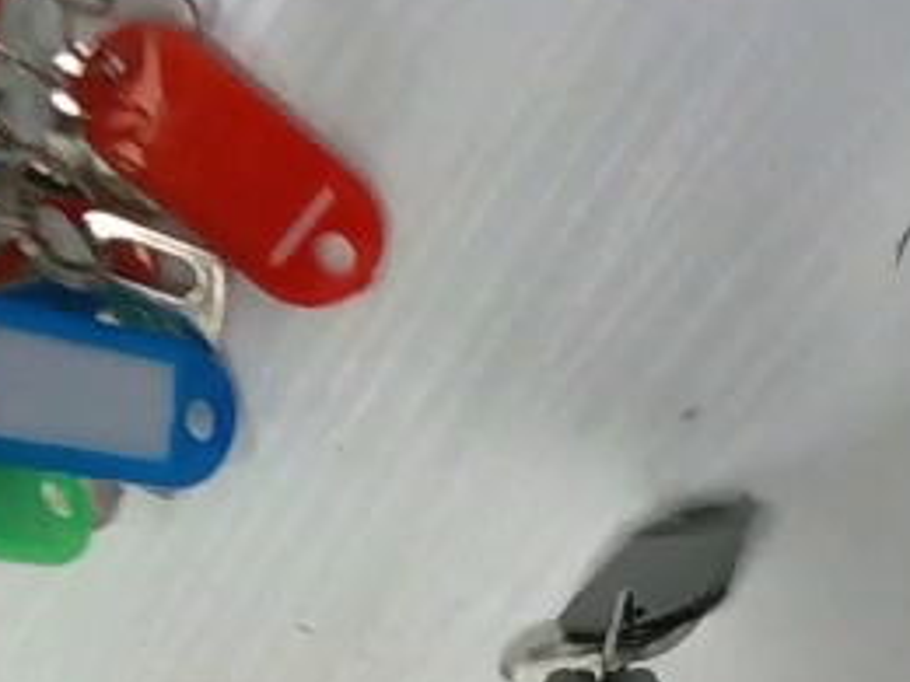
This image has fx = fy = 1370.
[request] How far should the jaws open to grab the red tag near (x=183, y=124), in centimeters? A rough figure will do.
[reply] 2
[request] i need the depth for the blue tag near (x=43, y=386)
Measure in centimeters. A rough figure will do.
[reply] 18
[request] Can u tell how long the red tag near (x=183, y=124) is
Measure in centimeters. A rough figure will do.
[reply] 5
